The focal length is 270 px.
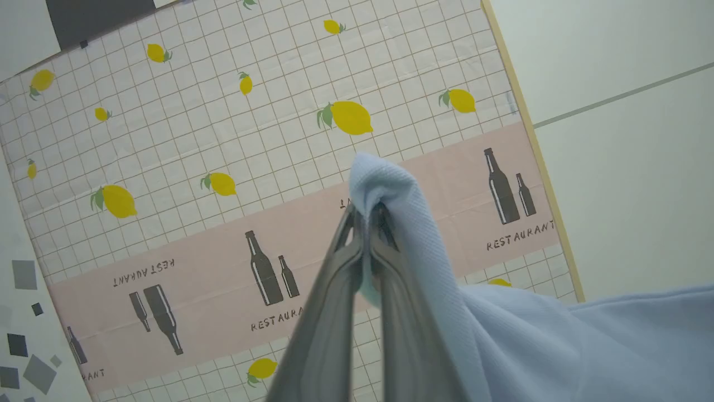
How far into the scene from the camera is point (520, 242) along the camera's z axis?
2.083 feet

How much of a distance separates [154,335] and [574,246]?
46.55 inches

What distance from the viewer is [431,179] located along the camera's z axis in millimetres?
633

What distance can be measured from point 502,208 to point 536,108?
0.396 m

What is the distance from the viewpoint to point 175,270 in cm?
62.9

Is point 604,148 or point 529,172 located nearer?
point 529,172

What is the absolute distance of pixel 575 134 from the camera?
2.656 feet

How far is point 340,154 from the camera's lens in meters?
0.629

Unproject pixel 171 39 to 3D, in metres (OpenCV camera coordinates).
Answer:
(-0.427, -0.352, 0.614)

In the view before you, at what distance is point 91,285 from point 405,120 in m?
0.850

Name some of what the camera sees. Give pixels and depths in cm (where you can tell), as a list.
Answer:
- garment [558,340]
- wall panel [625,178]: 81.0 cm

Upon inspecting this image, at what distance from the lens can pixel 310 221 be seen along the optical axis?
0.631 m

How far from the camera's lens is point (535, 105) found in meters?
0.808

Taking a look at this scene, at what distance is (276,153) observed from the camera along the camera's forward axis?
0.627m

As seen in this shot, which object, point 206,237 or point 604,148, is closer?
point 206,237

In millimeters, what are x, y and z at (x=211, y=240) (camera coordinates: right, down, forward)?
(-337, 114, 629)

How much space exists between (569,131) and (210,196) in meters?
1.027
